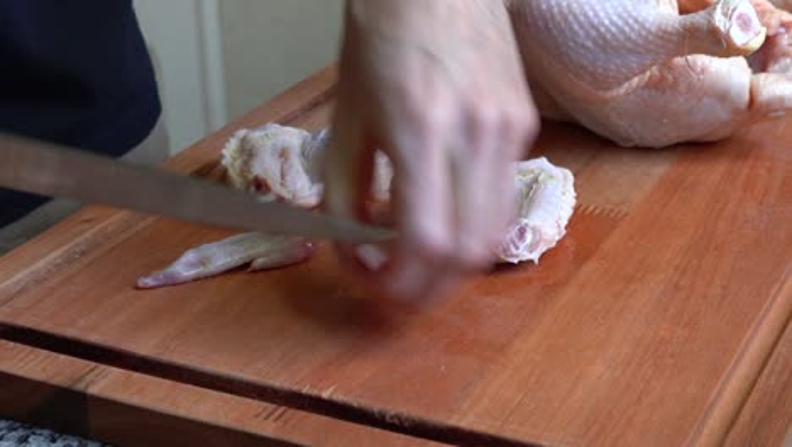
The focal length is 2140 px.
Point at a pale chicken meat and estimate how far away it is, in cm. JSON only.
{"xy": [303, 188], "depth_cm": 97.3}
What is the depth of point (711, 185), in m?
1.007
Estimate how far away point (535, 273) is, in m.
0.919
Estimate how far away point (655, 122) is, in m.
1.040
